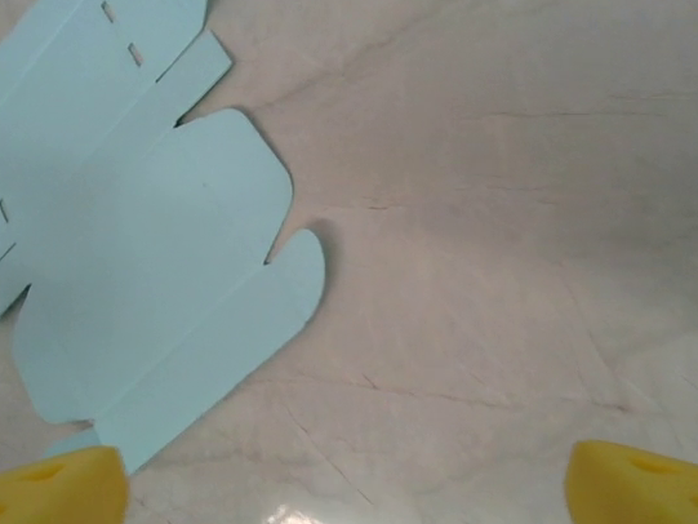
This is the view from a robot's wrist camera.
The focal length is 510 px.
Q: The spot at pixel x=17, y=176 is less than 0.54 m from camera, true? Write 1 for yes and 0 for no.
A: 1
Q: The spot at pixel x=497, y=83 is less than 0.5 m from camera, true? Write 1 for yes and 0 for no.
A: 1
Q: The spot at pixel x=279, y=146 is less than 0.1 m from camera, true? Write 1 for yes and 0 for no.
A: 0
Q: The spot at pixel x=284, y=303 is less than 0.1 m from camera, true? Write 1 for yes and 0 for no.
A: 0
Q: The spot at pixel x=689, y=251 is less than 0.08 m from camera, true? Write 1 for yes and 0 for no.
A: 0
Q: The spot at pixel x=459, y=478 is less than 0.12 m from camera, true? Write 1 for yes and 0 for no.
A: 0
